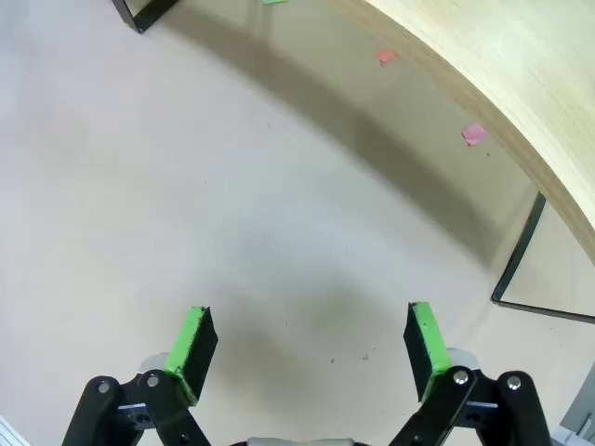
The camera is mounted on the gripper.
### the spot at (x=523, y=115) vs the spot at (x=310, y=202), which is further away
The spot at (x=310, y=202).

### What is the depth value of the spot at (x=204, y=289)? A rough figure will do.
0.24 metres.

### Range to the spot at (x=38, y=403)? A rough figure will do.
0.22 metres.

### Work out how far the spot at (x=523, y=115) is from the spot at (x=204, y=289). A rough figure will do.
0.23 metres.

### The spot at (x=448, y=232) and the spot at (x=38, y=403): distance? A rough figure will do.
0.41 metres.

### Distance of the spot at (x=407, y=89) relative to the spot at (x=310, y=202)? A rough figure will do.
0.13 metres.

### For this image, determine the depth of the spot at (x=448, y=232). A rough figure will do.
0.26 metres.

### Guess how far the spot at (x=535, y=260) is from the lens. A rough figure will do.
0.27 metres.

